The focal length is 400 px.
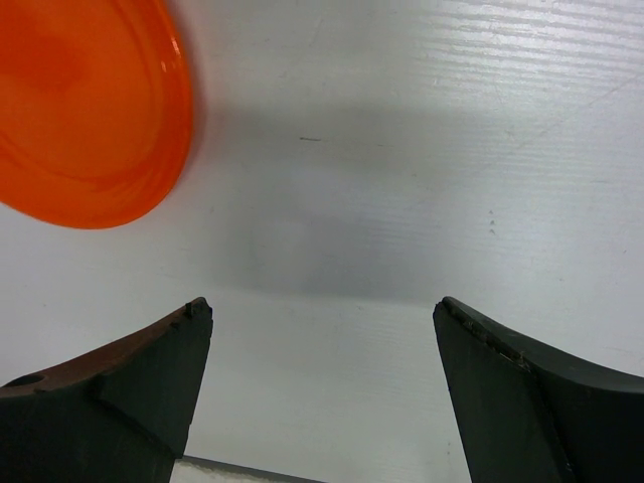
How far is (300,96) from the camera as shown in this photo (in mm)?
175

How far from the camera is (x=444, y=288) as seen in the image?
211mm

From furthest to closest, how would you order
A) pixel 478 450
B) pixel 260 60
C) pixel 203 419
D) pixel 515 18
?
pixel 203 419
pixel 260 60
pixel 515 18
pixel 478 450

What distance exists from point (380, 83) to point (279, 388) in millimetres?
203

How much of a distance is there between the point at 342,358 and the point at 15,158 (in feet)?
0.701

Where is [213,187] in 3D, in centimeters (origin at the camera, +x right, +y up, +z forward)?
(-5.8, 2.9, 20.4)

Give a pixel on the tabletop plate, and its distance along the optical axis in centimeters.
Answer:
(81, 111), 19.1 centimeters

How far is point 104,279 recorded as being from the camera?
0.246 metres

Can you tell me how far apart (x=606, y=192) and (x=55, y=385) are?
20.7cm

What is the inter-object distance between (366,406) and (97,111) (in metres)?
0.232

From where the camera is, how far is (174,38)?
167 millimetres

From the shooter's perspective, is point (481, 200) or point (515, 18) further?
point (481, 200)

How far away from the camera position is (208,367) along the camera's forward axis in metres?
0.270

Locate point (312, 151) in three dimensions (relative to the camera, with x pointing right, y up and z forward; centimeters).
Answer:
(-0.7, 4.4, 18.6)

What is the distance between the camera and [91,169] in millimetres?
205

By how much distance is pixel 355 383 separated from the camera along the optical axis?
25.5cm

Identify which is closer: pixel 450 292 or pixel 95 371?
pixel 95 371

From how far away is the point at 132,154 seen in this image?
198mm
